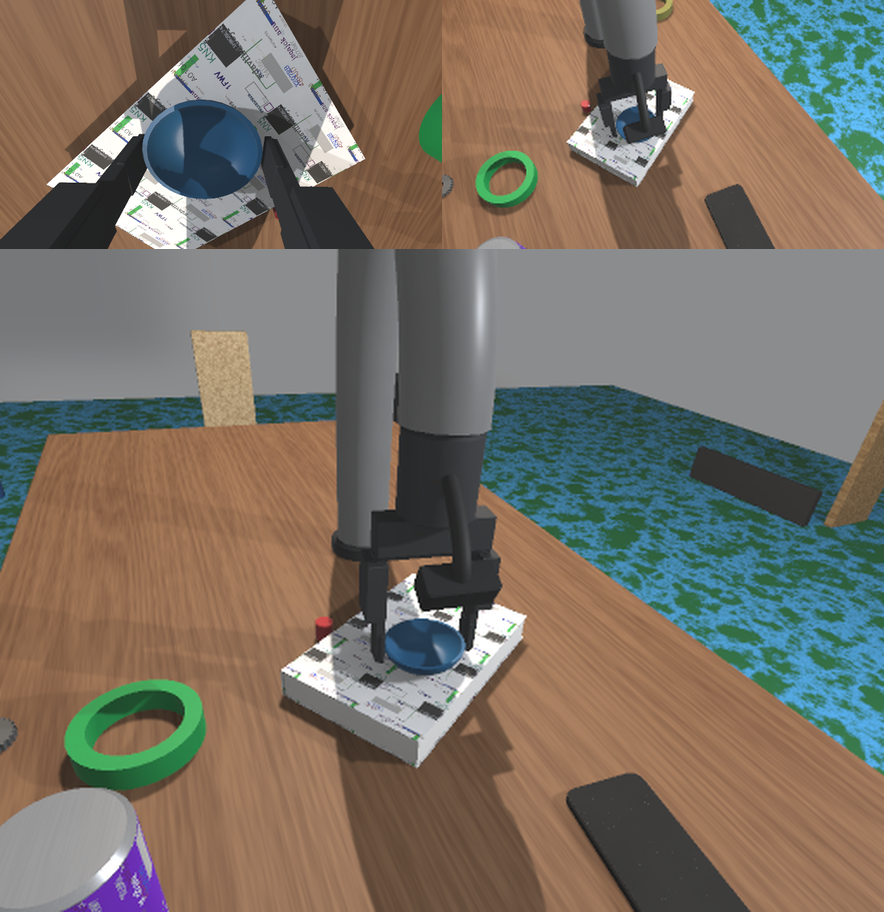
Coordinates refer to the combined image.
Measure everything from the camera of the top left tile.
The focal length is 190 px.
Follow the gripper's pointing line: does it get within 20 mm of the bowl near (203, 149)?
yes
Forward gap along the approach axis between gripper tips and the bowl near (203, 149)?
10 mm
